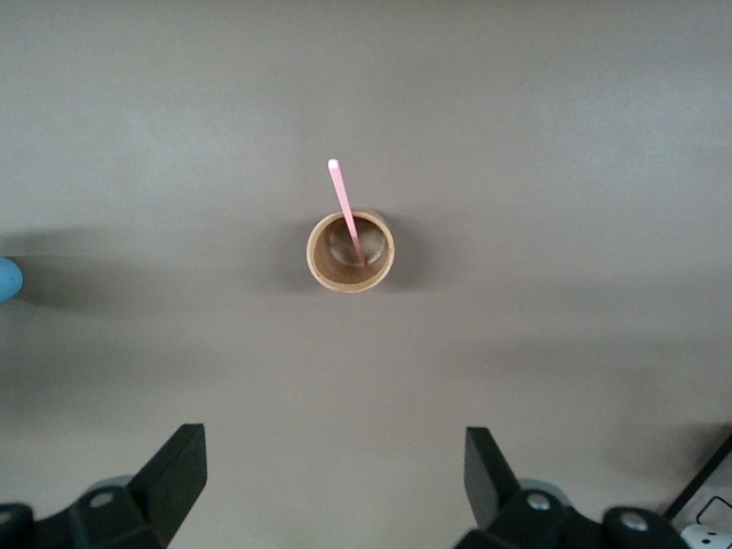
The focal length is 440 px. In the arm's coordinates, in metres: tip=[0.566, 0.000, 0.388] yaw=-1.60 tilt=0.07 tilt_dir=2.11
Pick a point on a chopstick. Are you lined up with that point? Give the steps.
Chopstick: pixel (347, 212)
Going straight down, the gripper lands at: (375, 276)
Error right in the image ~ -0.019 m
Error up in the image ~ 0.080 m
Image right, in the arm's axes = (cos(yaw), sin(yaw)) = (cos(-1.60), sin(-1.60)) = (-0.029, -1.000)
Image up, in the arm's axes = (-sin(yaw), cos(yaw)) = (1.000, -0.029)
Move = error right * image right + error up * image up = -0.019 * (-0.029, -1.000) + 0.080 * (1.000, -0.029) = (0.081, 0.017) m
Goal = tip + move = (0.566, 0.000) + (0.081, 0.017) = (0.647, 0.017) m
Distance to move = sqrt(0.081**2 + 0.017**2) = 0.083 m
Lined up (within 0.02 m)? 0.083 >= 0.02, so no
